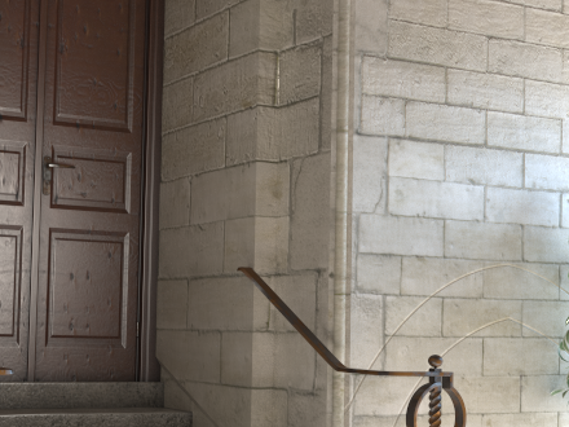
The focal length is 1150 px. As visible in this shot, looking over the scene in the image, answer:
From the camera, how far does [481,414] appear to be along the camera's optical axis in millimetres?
4133

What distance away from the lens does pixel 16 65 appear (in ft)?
14.8

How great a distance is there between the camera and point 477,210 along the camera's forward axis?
4187 millimetres

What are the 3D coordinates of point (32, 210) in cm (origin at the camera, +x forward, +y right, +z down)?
(451, -100, -1)

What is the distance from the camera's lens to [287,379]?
13.3 ft

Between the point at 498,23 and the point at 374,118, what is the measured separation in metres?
0.68

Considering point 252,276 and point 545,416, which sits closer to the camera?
point 252,276

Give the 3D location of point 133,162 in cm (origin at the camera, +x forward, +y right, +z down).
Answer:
(477, -63, -21)

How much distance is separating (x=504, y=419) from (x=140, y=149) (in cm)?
182

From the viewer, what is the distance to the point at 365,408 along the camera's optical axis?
3863mm

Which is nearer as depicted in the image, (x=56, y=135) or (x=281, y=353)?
(x=281, y=353)

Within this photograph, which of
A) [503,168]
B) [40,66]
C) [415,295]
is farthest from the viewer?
[40,66]

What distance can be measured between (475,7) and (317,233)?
103 centimetres

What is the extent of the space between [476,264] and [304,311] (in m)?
0.65

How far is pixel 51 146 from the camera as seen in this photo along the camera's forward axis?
458 cm

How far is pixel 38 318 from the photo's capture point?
4.49m

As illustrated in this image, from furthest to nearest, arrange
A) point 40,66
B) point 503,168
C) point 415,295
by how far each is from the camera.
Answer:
point 40,66 → point 503,168 → point 415,295

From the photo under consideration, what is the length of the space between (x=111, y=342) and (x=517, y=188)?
5.62 feet

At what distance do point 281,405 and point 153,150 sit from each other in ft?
4.29

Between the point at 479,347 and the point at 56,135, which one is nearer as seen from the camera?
the point at 479,347

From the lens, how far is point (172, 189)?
4.70 metres

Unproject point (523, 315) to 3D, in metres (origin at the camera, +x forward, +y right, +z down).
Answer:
(4.27, 0.86, 0.37)

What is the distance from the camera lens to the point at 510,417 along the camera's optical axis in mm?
4203
